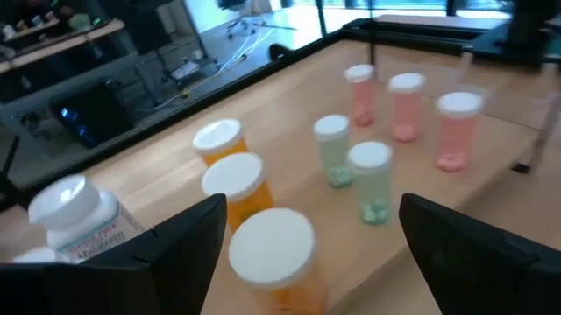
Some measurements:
Report the depth value at the spot at x=408, y=194. [cm]

10.1 centimetres

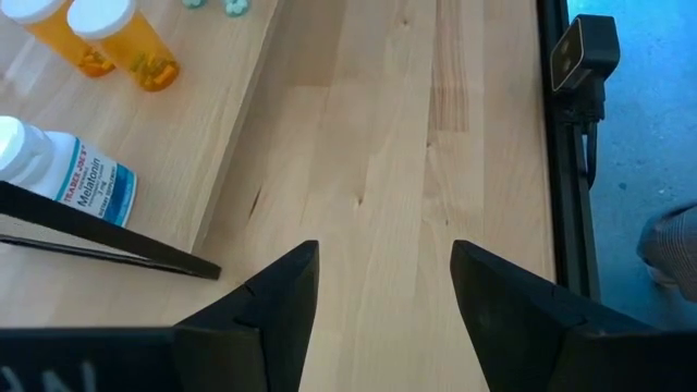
Report the depth value at the spot at x=298, y=345. [cm]

8.4 centimetres

